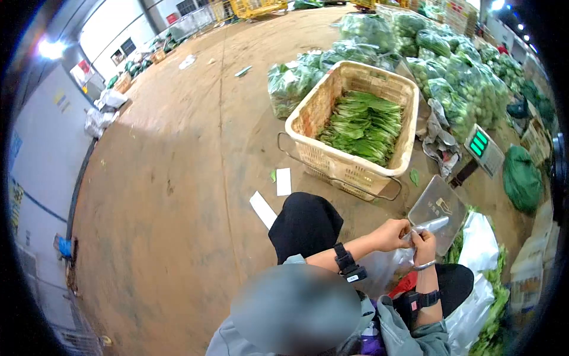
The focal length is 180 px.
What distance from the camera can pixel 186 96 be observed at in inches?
67.83

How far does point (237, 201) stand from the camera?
0.953m

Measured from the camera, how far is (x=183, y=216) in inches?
38.37

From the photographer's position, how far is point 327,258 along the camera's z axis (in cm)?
35.4

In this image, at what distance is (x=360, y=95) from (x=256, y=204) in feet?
2.897

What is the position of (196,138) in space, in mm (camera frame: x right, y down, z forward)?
(-702, -312, 1262)

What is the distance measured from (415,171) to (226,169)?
1119 mm

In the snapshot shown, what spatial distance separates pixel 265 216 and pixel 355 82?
93.2 centimetres

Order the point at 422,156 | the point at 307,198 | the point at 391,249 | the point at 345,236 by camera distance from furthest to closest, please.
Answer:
the point at 422,156 > the point at 345,236 > the point at 307,198 > the point at 391,249

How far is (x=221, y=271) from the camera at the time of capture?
792 mm

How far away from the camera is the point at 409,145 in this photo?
1.761 ft

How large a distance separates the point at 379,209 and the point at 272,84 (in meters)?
0.941

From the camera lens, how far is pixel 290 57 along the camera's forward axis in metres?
1.586

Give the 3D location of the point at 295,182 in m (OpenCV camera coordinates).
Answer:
(0.045, 0.022, 0.959)

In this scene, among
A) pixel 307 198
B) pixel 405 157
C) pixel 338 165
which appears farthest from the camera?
pixel 338 165

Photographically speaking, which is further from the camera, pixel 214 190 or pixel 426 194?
pixel 214 190

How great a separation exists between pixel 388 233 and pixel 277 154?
31.83 inches

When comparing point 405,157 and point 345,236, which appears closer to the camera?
point 405,157

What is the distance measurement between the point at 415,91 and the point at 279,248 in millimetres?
939

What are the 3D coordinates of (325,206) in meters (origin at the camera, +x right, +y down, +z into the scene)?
(0.099, 0.073, 0.471)

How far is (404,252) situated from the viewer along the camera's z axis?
350 mm

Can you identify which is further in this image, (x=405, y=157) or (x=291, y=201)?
(x=405, y=157)

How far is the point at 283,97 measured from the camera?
101.3 centimetres
